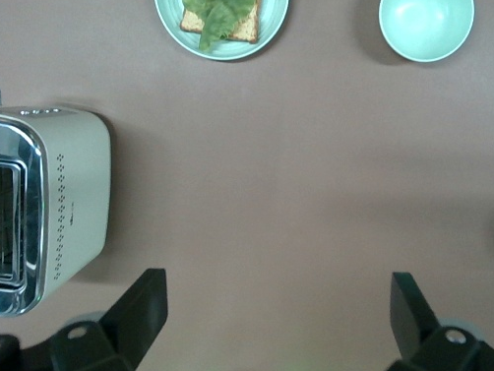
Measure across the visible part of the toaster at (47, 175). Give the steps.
Actual size ≈ 25.0 cm
Edges: (47, 106), (47, 295)
Size in pixels = 295 - 106 = 189 px
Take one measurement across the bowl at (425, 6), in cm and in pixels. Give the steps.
Actual size ≈ 13.3 cm
Edges: (379, 12), (473, 12)
Size in pixels = 473 - 379 = 94 px
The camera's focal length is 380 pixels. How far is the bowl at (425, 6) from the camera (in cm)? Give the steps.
Depth = focal length × actual size / size in pixels = 380 × 13.3 / 94 = 53.8 cm
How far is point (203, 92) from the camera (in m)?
0.604
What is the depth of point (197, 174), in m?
0.623
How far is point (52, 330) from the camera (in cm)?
66.2
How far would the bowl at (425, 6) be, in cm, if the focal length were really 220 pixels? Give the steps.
Depth = focal length × actual size / size in pixels = 220 × 13.3 / 94 = 31.1 cm
